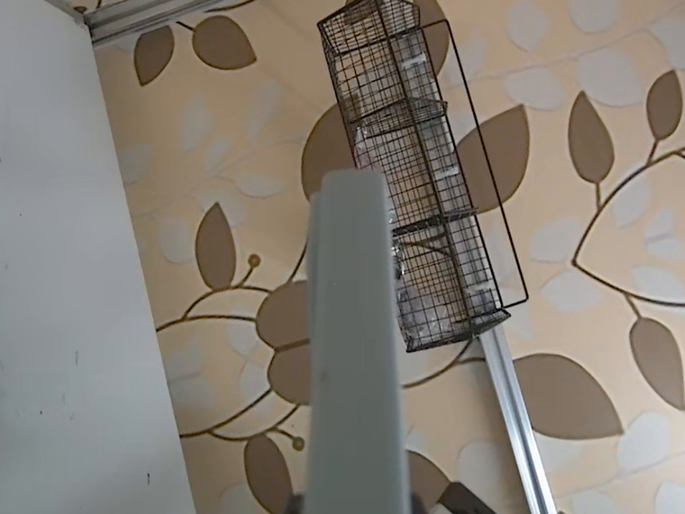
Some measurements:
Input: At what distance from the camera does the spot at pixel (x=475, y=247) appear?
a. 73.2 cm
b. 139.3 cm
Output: a
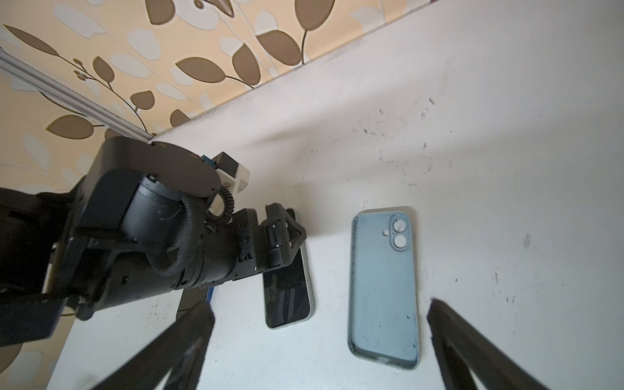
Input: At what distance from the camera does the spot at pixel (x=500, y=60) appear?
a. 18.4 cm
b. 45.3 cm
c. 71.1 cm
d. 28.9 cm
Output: d
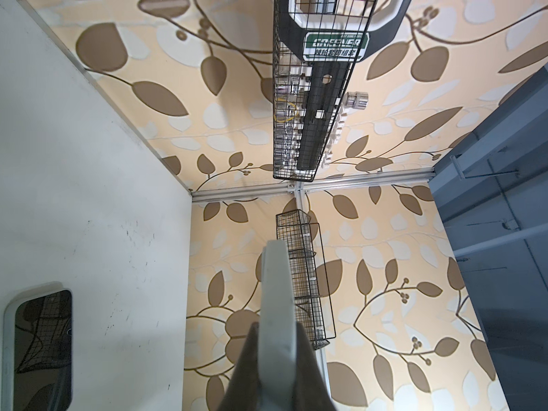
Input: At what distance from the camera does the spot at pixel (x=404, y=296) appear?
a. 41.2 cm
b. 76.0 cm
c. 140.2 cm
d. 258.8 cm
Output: b
